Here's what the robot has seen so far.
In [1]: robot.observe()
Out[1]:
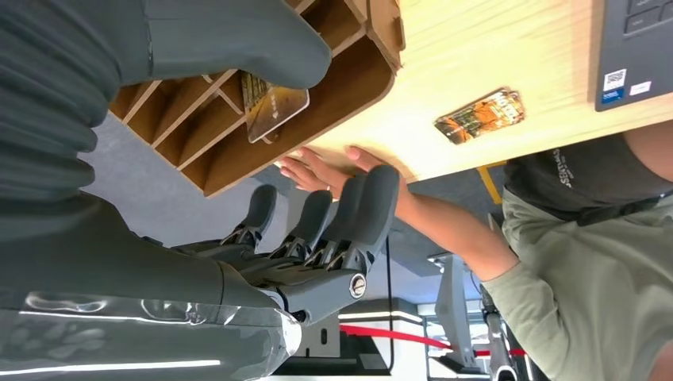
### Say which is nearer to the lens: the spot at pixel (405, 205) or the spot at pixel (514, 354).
the spot at pixel (405, 205)

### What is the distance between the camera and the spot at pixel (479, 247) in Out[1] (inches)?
~23.1 in

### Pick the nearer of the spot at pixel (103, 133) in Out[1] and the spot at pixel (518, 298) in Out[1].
the spot at pixel (518, 298) in Out[1]

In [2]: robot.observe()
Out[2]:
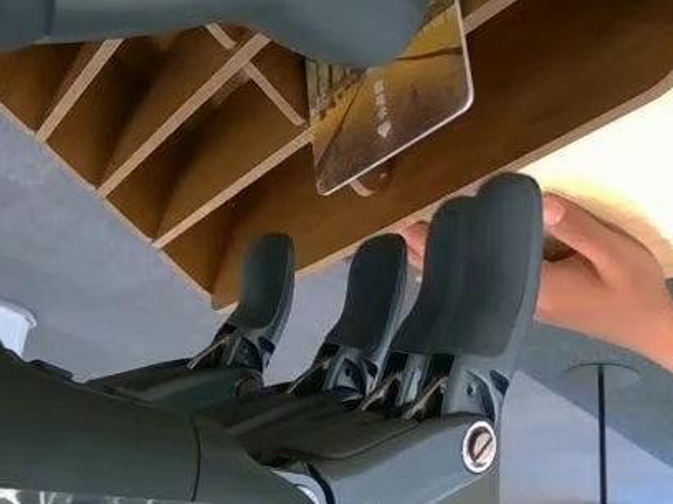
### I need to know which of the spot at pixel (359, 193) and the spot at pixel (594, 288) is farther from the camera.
the spot at pixel (594, 288)

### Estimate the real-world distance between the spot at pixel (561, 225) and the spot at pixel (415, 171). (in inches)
~9.3 in

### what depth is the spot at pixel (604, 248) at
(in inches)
~15.9 in

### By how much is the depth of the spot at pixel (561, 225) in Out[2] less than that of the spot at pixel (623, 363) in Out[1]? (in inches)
6.3 in

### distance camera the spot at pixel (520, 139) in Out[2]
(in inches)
~6.1 in

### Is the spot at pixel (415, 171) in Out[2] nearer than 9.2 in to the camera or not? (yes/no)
yes

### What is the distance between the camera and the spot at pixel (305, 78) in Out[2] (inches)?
~7.5 in

